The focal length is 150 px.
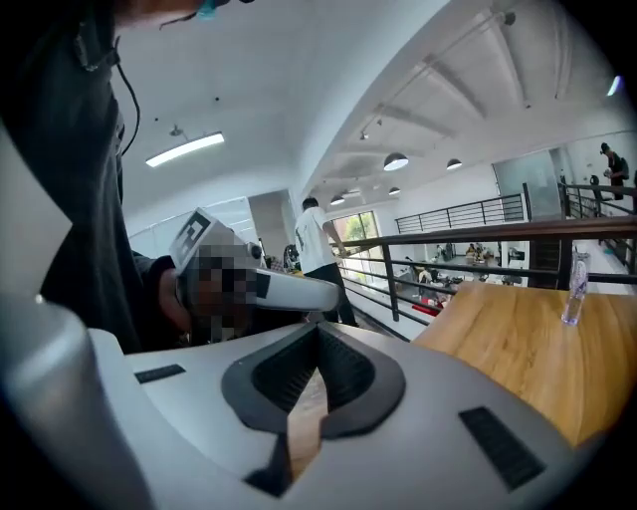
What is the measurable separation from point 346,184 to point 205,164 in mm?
4743

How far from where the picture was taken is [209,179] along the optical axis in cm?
239.7

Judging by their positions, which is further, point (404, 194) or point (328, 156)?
point (404, 194)

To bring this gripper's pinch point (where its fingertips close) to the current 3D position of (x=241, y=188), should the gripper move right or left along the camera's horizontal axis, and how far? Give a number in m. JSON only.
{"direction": "left", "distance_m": 1.527}

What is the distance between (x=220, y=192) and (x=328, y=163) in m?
2.137

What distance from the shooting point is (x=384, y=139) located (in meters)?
3.539

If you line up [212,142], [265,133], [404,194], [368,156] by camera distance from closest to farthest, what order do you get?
[212,142] < [265,133] < [368,156] < [404,194]

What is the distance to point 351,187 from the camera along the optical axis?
5.707 meters

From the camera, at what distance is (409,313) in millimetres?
1295

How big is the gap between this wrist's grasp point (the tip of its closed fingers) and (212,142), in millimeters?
2533

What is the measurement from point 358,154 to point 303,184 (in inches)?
99.88

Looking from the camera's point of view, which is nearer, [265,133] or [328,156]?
[328,156]

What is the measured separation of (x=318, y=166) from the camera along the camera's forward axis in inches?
79.71

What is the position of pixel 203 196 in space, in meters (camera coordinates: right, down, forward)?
(-2.246, -1.043, 2.420)

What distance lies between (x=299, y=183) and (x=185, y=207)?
2.339 meters

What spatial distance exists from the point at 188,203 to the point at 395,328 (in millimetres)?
3845

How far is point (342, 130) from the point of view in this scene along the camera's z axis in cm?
127.9

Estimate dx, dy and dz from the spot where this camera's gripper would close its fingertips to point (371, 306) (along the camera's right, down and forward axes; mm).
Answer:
(695, 681, 1748)

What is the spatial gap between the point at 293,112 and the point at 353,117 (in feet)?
5.130

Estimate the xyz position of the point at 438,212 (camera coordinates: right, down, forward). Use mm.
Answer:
(4891, -1550, 5160)

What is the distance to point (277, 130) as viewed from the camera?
7.944 ft

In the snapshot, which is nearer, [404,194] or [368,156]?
[368,156]

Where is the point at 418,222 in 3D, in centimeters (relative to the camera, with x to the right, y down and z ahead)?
(454.3, -127.2, 613.0)

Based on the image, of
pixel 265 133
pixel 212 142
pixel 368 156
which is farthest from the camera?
pixel 368 156

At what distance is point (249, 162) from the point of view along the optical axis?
260.3cm

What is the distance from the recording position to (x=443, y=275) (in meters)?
5.313

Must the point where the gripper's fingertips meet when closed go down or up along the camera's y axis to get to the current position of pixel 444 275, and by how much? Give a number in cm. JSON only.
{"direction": "down", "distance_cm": 101.2}
